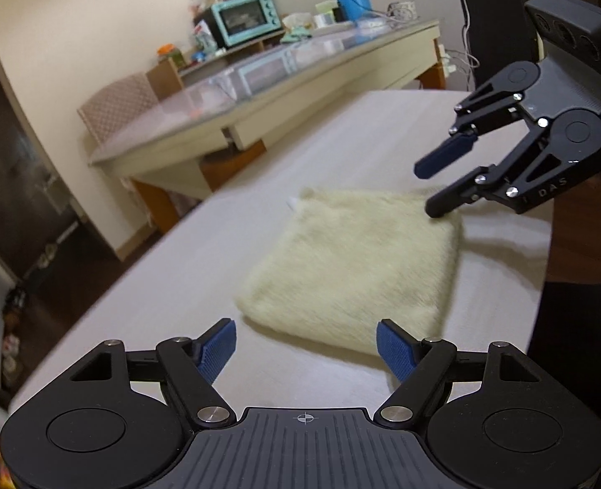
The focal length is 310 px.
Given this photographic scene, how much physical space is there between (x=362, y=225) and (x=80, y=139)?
5.840 feet

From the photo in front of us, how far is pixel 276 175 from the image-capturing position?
395mm

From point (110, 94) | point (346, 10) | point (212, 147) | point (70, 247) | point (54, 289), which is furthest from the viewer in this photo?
point (70, 247)

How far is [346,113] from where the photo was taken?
0.487 meters

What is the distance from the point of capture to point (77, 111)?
3.957 feet

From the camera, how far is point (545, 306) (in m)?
0.283

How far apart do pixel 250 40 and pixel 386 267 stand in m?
1.899

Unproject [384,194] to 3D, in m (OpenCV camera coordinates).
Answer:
(0.072, -0.043, 0.257)

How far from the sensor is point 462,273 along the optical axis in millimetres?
195

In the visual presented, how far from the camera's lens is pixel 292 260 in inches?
9.01

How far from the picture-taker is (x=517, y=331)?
0.488ft

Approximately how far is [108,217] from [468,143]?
1.897 meters

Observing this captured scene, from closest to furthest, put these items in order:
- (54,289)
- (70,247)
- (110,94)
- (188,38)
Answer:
(110,94) → (188,38) → (54,289) → (70,247)

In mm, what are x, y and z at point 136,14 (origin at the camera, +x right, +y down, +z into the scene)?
(-973, -1362, 1267)

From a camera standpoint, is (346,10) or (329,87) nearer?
(329,87)

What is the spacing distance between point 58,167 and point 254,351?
1791mm

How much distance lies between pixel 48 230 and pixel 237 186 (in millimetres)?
3076

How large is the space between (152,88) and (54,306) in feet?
5.303

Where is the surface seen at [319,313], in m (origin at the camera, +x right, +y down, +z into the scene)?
(0.011, 0.043, 0.189)

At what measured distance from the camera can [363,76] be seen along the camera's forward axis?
0.589 m

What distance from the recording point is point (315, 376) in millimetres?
177

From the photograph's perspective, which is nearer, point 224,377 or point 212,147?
point 224,377

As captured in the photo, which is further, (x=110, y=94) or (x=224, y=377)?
(x=110, y=94)
